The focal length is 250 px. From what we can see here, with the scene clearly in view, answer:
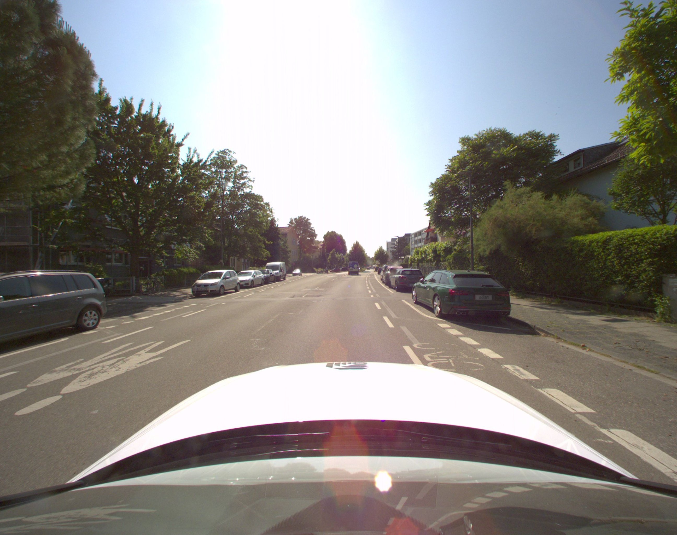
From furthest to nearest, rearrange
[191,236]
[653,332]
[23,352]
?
1. [191,236]
2. [653,332]
3. [23,352]

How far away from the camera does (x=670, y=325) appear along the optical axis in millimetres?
5552

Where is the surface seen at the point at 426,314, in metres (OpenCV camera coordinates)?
(2.61, 1.49, 7.94)

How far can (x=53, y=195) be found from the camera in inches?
344

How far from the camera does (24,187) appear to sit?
7651 millimetres

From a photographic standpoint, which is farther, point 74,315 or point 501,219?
point 501,219

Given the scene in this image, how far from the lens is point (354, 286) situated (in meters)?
19.4

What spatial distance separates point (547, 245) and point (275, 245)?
168 feet

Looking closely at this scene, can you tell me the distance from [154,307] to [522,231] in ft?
51.1

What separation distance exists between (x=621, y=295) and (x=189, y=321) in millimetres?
12378

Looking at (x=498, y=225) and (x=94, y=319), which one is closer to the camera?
(x=94, y=319)

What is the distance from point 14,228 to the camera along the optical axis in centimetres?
1466

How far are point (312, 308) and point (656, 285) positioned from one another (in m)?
9.40

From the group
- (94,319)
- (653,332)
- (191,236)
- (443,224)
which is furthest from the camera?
(443,224)

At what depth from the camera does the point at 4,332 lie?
5.12 m

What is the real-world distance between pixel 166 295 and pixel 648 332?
1948cm

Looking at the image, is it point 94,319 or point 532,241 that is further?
point 532,241

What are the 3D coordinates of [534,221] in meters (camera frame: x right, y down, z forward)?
(7.24, -1.65, 9.59)

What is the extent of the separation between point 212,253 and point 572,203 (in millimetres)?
29400

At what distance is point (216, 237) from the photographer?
1321 inches

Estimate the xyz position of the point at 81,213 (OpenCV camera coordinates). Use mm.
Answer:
(-15087, -3004, 14594)

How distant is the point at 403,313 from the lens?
7971 mm

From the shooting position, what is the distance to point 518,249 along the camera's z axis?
1110cm
